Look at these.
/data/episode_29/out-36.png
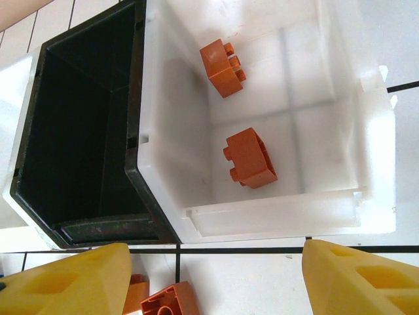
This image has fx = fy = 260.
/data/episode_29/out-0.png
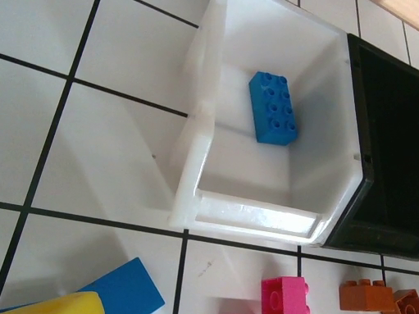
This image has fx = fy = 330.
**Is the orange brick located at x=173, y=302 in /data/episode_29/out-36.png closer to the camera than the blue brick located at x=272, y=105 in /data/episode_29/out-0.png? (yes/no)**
yes

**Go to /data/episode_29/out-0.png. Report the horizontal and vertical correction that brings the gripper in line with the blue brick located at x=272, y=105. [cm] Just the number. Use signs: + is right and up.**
(1.1, 1.1)

